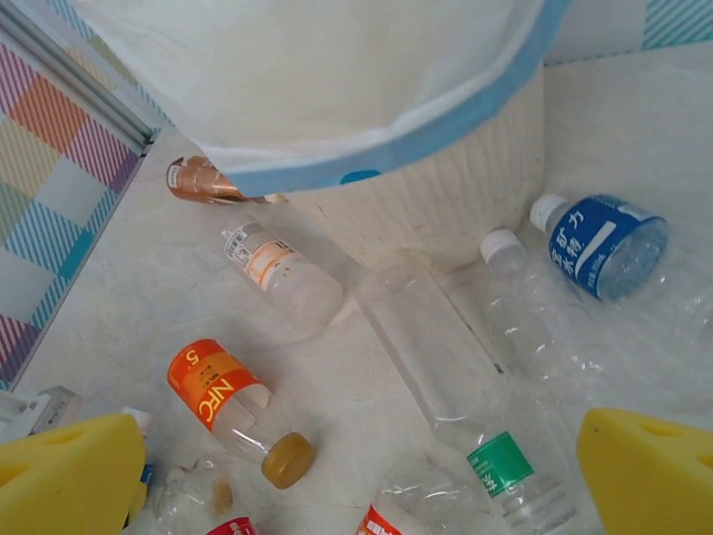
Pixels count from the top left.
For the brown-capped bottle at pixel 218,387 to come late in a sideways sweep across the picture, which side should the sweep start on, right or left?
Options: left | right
right
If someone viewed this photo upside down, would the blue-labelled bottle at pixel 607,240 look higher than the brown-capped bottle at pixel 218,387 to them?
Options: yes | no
no
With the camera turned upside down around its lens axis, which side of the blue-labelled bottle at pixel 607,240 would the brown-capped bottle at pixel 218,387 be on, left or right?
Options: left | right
right
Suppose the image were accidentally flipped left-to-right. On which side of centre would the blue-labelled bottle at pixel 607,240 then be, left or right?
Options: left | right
left
